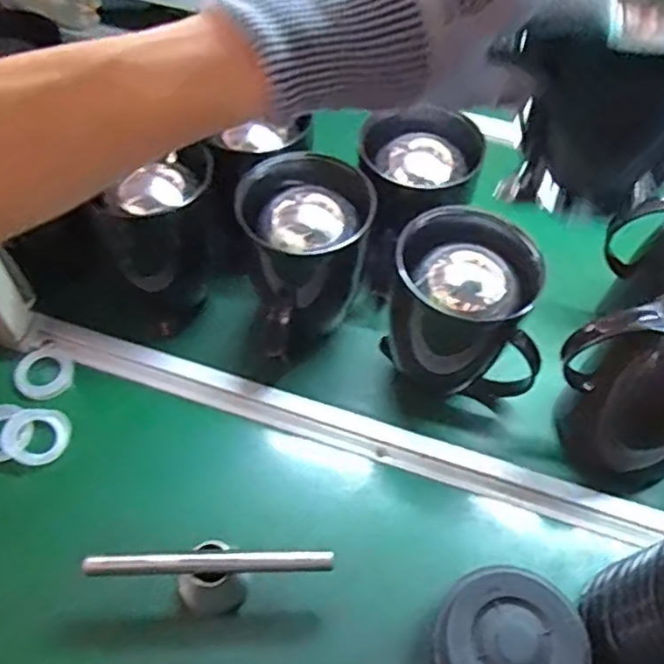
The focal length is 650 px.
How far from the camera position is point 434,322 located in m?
0.587

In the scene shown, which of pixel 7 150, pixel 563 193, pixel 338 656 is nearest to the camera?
pixel 7 150

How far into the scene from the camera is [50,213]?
0.299m

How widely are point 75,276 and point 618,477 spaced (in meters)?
0.596

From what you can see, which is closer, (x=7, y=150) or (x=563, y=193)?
(x=7, y=150)

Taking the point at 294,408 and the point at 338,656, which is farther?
the point at 294,408

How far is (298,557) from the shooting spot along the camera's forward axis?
0.536m

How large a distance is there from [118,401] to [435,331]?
0.337m

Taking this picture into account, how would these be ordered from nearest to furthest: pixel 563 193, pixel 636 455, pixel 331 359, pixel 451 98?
pixel 451 98 < pixel 563 193 < pixel 636 455 < pixel 331 359

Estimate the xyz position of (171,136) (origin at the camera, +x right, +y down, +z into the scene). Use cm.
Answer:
(-7.1, -8.6, 28.4)

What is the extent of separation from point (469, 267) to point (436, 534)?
0.255m

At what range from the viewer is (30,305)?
694mm

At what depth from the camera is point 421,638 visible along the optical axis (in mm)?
546

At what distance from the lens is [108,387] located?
2.247 feet

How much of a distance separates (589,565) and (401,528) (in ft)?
0.588

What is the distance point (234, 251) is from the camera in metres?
0.704

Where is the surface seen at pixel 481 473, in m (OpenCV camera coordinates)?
(0.150, 0.142, 0.651)

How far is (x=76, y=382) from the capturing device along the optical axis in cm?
68.3

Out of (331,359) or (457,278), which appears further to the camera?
(331,359)

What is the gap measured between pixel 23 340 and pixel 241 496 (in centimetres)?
29.1

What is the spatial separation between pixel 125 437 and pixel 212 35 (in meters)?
0.486

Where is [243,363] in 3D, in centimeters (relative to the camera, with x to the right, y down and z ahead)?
(-9.3, 3.3, 67.9)

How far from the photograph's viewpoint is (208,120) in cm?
28.3
